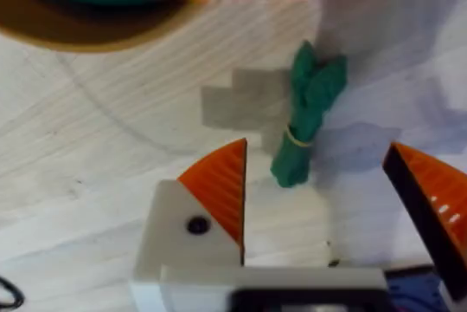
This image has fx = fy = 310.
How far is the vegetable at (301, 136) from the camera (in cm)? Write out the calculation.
True size ≈ 8.7 cm
Opposite edges: (287, 187), (323, 61)
Size in pixels = √((323 - 287)² + (187 - 61)²) = 131 px
Depth = focal length · true size / size in pixels = 310 · 8.7 / 131 = 20.6 cm
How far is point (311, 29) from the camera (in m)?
0.191
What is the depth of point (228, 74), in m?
0.214
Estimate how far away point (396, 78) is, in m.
0.197
